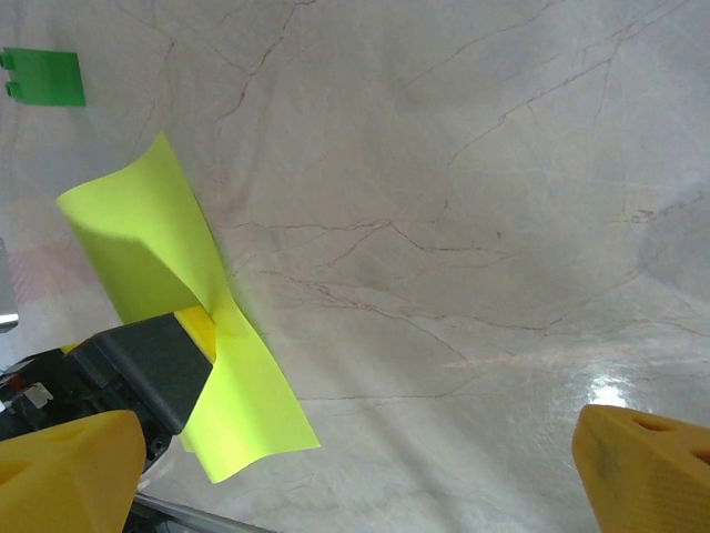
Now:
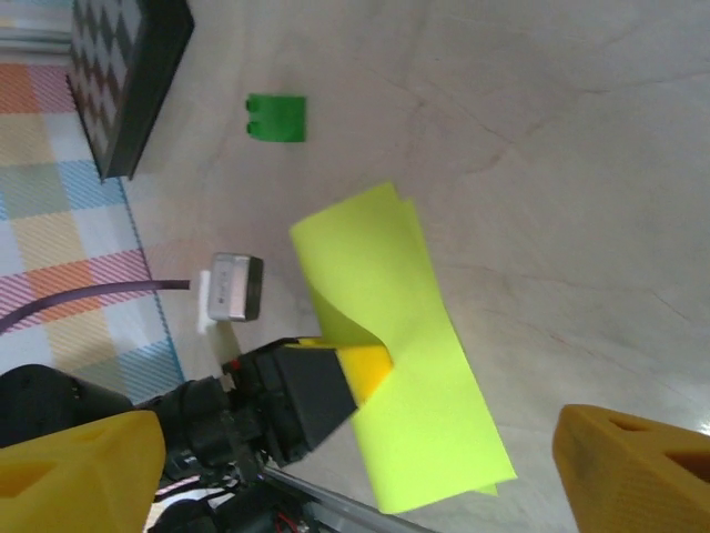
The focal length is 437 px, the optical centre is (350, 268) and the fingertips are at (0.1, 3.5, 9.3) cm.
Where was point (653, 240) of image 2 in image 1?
[381, 164]
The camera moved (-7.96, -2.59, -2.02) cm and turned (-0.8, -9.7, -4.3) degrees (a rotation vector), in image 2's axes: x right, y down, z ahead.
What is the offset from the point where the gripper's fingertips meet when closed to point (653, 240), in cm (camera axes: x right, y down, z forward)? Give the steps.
In image 1: (381, 164)
Lens distortion: small
Corrected for the turn = (381, 164) rotated by (0.8, 9.7, 4.3) degrees = (465, 160)
Parallax in x = 465 - 653 = -188 px
Pixels from centre = 465 - 350 = 115 px
Depth = (focal length * move right - pixels from centre * move ahead) / parallax = (437 * (-7.96) - 115 * (-2.02)) / (-188) = (-3478.52 - (-232.3)) / (-188) = -3246.22 / (-188) = 17.3 cm
Right of the camera ≈ 12.2 cm
Down from the camera ≈ -1.1 cm
From the fingertips = (right, down, depth) - fingertips = (12.2, -1.1, 17.3) - (0.1, 3.5, 9.3) = (12.1, -4.6, 8.0) cm
Is that point where the fingertips would close? no
